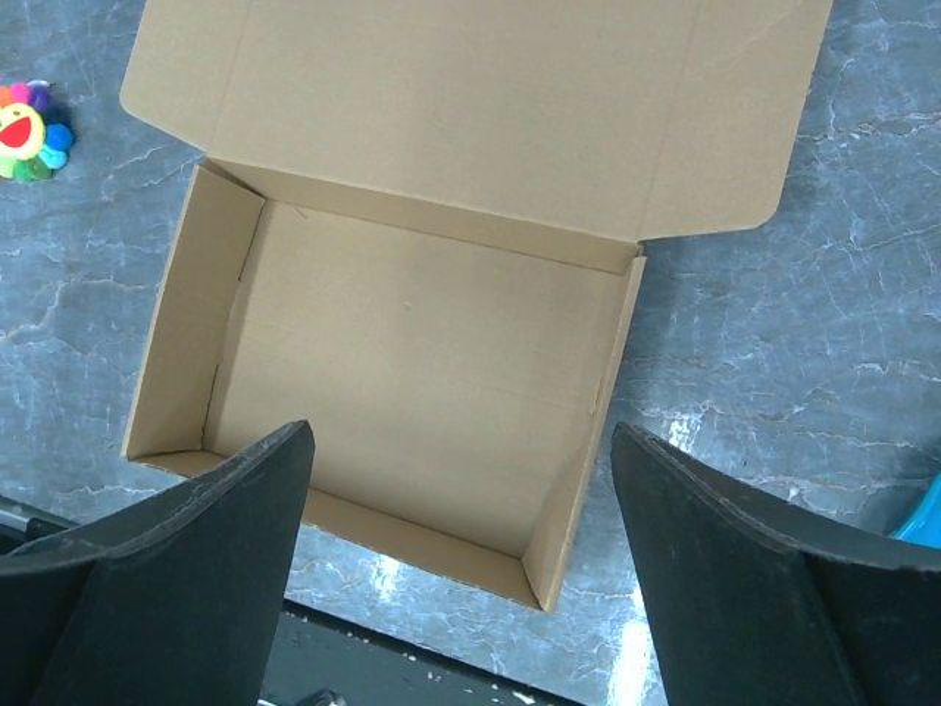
<question>In which direction and by how much should the end effector translate sideways to align with the box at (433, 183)?</question>
<answer>Left: 1.5 cm</answer>
<question>how far do I still have to push forward to be even with the box</question>
<answer>About 18.3 cm</answer>
